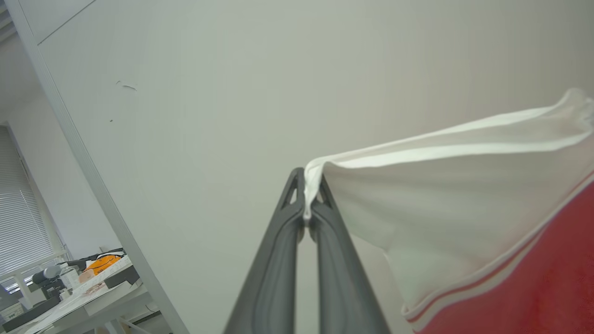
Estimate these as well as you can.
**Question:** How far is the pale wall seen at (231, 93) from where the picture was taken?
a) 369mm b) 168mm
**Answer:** a)

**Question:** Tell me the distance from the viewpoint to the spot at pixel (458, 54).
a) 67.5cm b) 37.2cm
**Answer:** b)

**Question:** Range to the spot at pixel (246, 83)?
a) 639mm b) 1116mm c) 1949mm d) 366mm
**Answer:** d)

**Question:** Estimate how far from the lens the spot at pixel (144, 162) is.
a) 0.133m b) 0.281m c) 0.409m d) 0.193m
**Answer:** c)

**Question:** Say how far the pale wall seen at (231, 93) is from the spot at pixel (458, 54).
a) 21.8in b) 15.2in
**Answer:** b)

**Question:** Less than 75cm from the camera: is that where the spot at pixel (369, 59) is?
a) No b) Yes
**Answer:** b)

